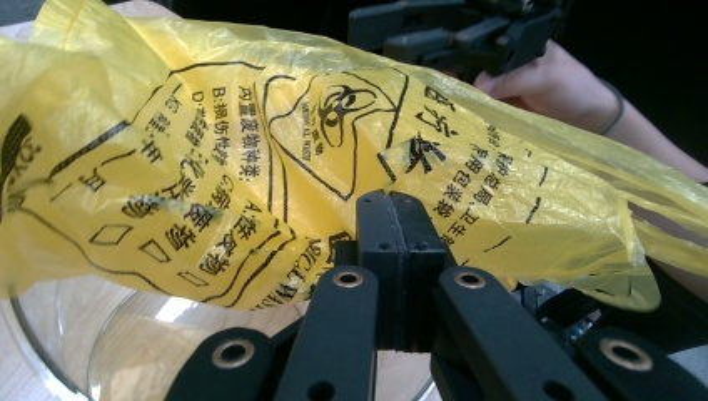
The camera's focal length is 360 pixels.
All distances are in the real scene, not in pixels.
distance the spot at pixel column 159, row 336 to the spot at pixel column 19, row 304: 8.0 centimeters
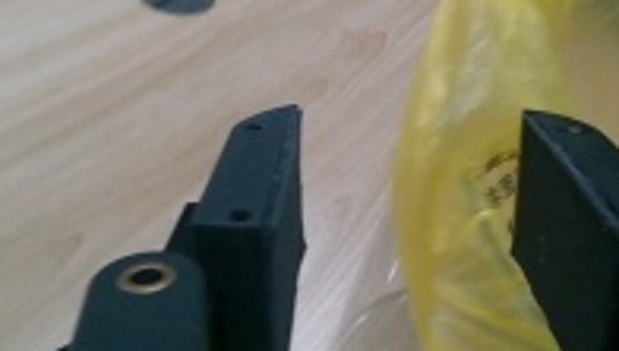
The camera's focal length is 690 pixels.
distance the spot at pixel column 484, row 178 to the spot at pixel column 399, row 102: 25.7 centimeters
